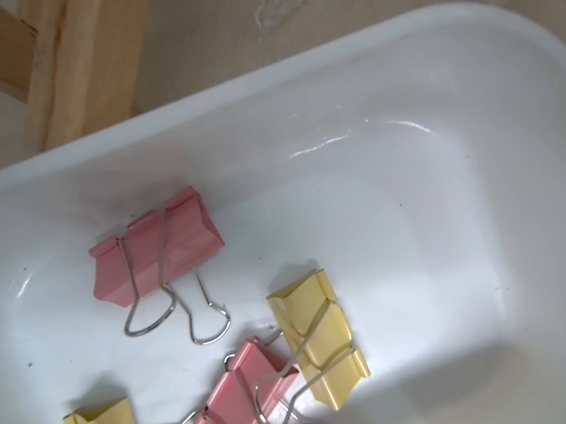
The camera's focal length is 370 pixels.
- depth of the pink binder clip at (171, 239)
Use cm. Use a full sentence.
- The estimated depth of the pink binder clip at (171, 239) from the camera is 14.8cm.
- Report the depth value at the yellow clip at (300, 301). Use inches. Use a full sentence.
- In camera coordinates, the yellow clip at (300, 301) has a depth of 6.0in.
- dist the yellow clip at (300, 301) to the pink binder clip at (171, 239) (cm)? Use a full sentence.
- The estimated distance from the pink binder clip at (171, 239) to the yellow clip at (300, 301) is 5.7cm.
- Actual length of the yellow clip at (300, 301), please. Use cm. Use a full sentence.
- In the real world, the longest dimension of the yellow clip at (300, 301) is about 5.1cm.
